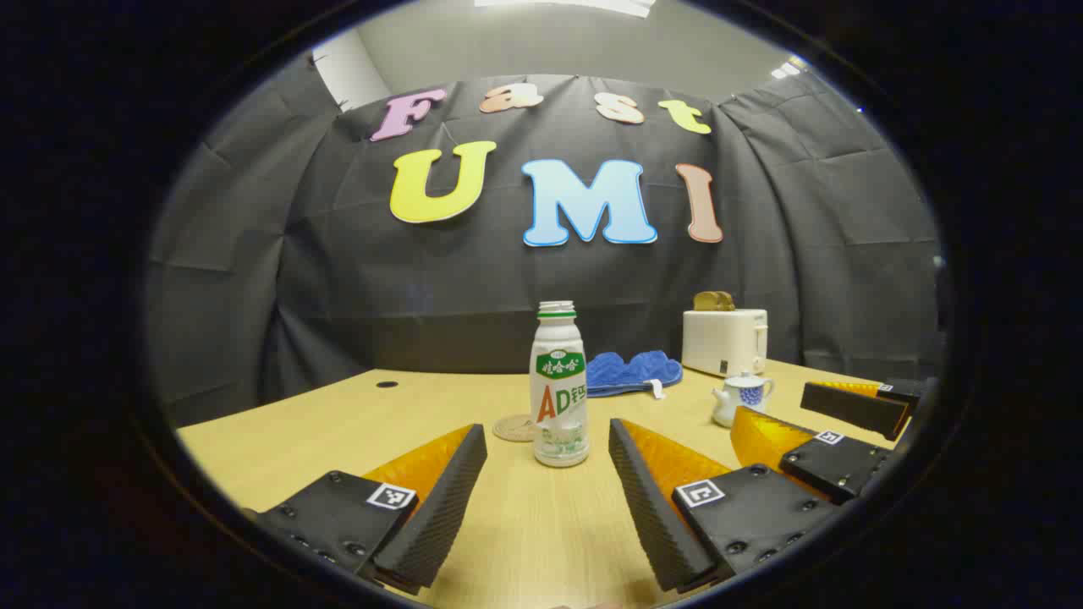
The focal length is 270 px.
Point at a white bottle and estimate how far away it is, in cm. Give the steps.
Location: (558, 358)
Edges: (530, 384), (586, 383)
Apparent size = sqrt((586 - 530)**2 + (384 - 383)**2) = 56 px
True size ~ 5.4 cm
Depth = focal length * true size / apparent size = 270 * 5.4 / 56 = 26.0 cm
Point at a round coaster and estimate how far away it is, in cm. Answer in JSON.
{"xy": [513, 428], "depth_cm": 35.8}
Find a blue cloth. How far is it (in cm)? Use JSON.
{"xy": [614, 377], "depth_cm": 48.7}
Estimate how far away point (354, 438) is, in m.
0.281
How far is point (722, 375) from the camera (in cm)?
47.2
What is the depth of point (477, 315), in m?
0.664
